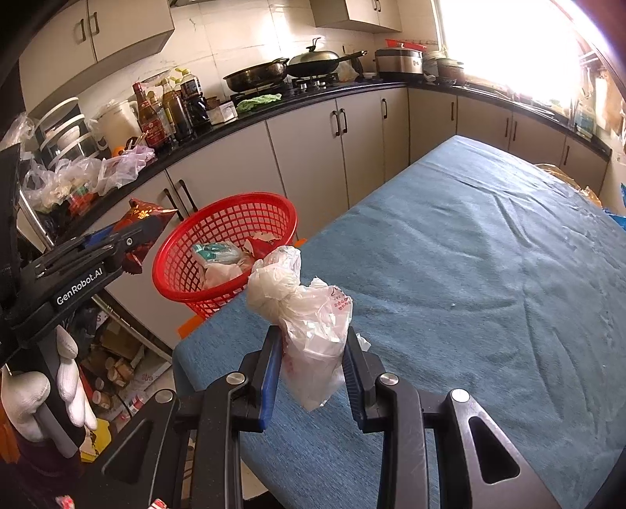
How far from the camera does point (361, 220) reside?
0.264 metres

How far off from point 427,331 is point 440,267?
0.236ft

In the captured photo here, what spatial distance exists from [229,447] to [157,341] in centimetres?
104.9

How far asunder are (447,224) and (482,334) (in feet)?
0.453

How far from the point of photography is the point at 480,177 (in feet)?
1.008

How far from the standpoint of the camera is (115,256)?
10.8 centimetres

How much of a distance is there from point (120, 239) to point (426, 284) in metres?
0.245

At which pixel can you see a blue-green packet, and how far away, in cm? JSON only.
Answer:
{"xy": [213, 251], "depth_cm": 34.0}

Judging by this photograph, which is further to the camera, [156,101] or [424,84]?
[424,84]

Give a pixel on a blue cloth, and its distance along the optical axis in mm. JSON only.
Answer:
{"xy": [489, 274], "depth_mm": 187}

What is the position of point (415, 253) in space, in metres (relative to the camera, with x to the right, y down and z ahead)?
(0.106, -0.018, 0.221)

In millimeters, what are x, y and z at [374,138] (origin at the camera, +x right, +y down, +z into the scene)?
(376, -754, 1181)

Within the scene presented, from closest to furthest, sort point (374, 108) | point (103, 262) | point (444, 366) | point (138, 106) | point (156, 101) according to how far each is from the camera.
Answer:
point (103, 262), point (444, 366), point (138, 106), point (156, 101), point (374, 108)

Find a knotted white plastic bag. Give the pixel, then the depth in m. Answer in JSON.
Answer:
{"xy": [309, 309], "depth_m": 0.111}

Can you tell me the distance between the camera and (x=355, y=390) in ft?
0.255

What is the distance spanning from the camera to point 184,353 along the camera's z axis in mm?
188

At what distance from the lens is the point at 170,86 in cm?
51.3

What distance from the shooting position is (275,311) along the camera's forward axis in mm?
114

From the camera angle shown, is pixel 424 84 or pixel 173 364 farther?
pixel 424 84

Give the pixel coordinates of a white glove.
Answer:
(27,395)

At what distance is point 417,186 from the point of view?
0.302 meters
